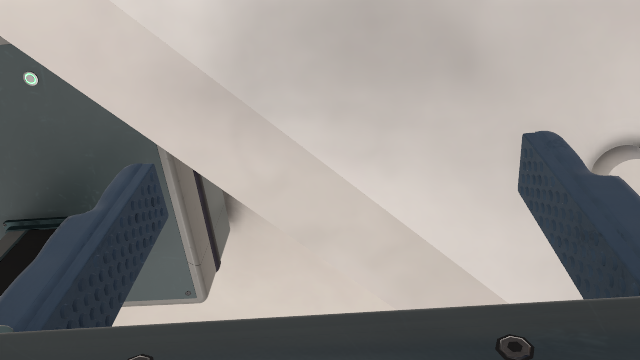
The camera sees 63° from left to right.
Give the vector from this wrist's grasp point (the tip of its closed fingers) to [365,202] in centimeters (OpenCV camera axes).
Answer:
(1.5, 1.1, 7.3)

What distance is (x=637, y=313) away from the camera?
71 mm

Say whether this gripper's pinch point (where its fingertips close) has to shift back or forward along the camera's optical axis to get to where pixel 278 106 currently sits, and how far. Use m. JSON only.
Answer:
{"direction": "forward", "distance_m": 0.053}

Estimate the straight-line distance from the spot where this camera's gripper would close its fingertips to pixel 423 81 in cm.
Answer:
6.9

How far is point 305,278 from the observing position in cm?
125.4

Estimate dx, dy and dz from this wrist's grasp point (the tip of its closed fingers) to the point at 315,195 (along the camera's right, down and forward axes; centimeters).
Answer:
(-0.7, 0.8, 7.3)

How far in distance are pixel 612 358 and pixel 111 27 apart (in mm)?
198

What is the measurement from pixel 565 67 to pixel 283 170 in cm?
12.1

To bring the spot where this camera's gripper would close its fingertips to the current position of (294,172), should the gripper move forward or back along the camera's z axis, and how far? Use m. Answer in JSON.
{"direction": "forward", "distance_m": 0.067}

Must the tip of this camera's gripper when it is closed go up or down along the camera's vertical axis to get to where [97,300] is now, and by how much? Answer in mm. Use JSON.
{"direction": "down", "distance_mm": 29}

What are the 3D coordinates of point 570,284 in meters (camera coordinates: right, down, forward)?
(0.121, 0.051, 0.255)

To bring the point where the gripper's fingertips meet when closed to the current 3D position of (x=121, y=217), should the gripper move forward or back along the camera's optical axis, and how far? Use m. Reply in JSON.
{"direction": "back", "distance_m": 0.026}

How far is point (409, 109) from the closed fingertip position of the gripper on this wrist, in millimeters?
66

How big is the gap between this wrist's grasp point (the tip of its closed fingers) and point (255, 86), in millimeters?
69

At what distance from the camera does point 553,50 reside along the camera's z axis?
0.201 meters

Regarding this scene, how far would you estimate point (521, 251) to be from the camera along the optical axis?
247 mm

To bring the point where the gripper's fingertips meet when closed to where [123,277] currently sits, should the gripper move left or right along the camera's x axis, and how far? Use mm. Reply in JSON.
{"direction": "left", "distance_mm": 56}

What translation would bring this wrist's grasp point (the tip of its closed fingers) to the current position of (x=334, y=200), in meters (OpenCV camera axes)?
(0.001, 0.010, 0.073)

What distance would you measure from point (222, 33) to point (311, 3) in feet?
0.119

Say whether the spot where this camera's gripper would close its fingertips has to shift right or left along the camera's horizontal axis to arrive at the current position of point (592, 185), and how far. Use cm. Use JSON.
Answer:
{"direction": "right", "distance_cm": 5.9}
